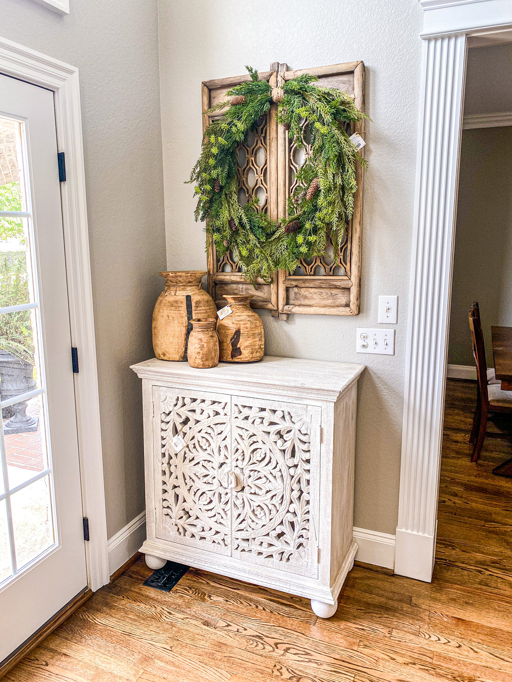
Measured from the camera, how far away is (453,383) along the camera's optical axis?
528 cm

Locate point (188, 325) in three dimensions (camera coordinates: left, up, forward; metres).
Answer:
(0.30, 0.07, 2.19)

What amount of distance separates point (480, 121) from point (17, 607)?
5383mm

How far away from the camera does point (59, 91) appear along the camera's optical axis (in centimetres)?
179

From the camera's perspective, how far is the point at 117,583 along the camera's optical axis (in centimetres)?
217

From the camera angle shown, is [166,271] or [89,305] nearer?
[89,305]

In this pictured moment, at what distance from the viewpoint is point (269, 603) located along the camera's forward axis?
204 cm

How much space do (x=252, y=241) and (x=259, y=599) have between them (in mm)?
1548

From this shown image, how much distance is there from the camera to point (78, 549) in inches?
79.9

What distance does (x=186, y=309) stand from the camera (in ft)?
7.20

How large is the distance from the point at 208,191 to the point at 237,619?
1824 mm

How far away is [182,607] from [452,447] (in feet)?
7.86

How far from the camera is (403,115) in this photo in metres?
2.00

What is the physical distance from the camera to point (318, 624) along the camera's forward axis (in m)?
1.91

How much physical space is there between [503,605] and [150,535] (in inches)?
60.6

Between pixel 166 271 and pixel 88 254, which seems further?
pixel 166 271

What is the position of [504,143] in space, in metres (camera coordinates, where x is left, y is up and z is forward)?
(-2.50, 1.99, 4.93)

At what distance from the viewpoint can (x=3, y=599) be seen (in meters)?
1.67

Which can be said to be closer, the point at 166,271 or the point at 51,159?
the point at 51,159

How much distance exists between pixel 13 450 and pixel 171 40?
1.97 metres

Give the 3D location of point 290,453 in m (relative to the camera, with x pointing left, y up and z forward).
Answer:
(-0.14, -0.45, 1.95)

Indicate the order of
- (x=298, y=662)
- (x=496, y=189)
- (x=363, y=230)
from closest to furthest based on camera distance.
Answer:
(x=298, y=662) → (x=363, y=230) → (x=496, y=189)

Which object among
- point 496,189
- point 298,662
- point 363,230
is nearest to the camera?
point 298,662
